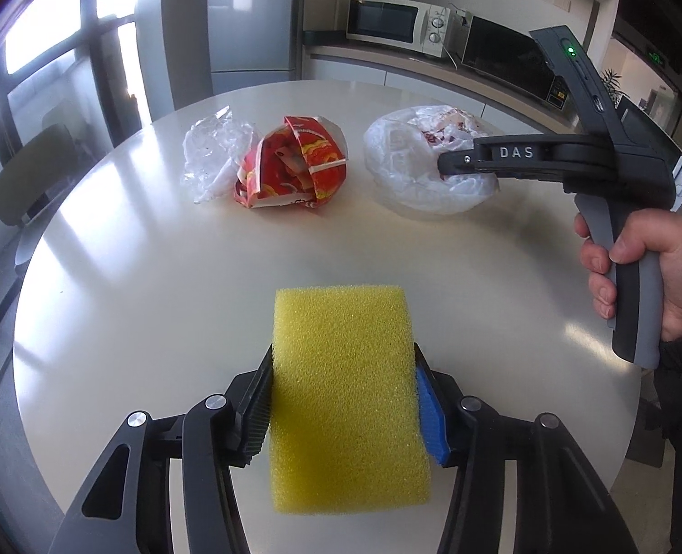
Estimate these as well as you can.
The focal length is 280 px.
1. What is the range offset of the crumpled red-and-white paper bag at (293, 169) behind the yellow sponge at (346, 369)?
roughly 7.7 centimetres
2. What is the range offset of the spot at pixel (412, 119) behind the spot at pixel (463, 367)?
roughly 7.4 centimetres
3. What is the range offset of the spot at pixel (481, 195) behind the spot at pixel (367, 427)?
roughly 9.4 centimetres
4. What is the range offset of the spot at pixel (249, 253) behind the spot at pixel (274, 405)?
roughly 9.8 centimetres
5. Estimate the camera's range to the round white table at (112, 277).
roughly 15.9 centimetres
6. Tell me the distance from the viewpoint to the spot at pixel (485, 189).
roughly 17.2 centimetres
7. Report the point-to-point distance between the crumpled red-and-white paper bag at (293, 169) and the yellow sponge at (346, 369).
roughly 13.1 centimetres
